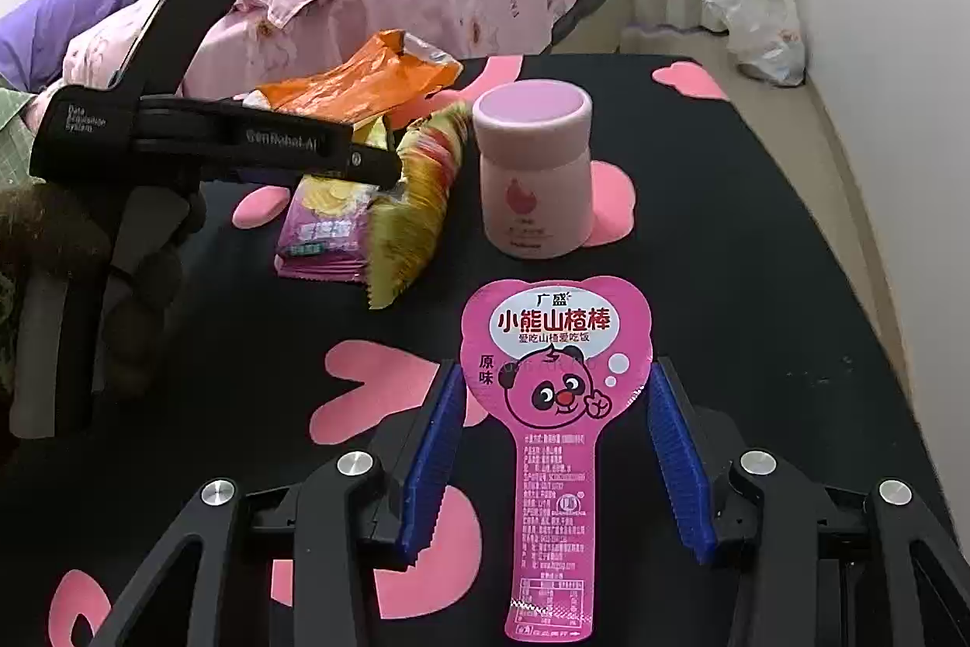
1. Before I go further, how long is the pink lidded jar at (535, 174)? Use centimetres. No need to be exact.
Somewhere around 8 centimetres.
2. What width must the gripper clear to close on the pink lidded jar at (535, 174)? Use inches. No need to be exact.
Just about 2 inches.
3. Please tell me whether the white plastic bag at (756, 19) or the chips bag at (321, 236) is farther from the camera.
The white plastic bag lies farther out.
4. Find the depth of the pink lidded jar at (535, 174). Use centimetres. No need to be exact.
Roughly 19 centimetres.
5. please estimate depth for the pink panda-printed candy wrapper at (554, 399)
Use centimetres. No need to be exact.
Roughly 11 centimetres from the viewpoint.
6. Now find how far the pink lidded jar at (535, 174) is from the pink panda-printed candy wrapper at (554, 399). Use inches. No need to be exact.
Estimated: 4 inches.
